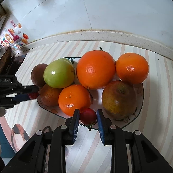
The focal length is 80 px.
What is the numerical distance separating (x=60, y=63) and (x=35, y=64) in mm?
279

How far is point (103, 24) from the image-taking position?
21.6cm

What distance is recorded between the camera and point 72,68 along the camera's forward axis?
0.470ft

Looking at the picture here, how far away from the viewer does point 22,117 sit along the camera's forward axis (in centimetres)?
21.5

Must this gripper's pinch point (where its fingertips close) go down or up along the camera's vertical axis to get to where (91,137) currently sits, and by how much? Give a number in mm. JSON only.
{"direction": "down", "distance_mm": 63}

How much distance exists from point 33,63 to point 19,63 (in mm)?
203

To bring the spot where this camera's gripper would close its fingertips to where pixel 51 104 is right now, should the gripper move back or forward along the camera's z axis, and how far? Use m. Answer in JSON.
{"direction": "forward", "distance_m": 0.031}

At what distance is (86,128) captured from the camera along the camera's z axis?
158mm

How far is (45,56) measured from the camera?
0.321 m

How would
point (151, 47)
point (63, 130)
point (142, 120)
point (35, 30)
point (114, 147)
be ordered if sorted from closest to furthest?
point (114, 147) → point (63, 130) → point (142, 120) → point (151, 47) → point (35, 30)

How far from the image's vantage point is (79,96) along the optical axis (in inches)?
5.40

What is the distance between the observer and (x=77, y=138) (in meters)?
0.152

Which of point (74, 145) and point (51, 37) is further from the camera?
point (51, 37)

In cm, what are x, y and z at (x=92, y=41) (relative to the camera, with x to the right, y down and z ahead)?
(2.3, -17.4, 28.0)

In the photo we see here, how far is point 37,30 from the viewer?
0.975 feet

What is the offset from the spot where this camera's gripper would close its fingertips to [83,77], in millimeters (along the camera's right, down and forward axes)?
(-9, -57, 11)

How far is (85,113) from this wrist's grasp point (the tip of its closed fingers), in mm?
20

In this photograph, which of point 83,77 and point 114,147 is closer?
point 114,147

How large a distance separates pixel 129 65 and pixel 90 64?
2.56 inches

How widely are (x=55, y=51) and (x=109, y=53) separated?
22.4 centimetres

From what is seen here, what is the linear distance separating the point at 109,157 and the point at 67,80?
0.585 feet

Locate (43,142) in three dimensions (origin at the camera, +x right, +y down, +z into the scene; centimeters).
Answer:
(-3.9, 5.1, 5.4)

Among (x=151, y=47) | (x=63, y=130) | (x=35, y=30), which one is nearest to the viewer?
(x=63, y=130)

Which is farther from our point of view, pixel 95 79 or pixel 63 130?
pixel 95 79

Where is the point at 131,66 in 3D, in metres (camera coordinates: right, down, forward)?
(0.071, -0.032, 0.115)

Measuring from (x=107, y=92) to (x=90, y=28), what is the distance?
25.5 cm

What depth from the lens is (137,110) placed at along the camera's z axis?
0.125 metres
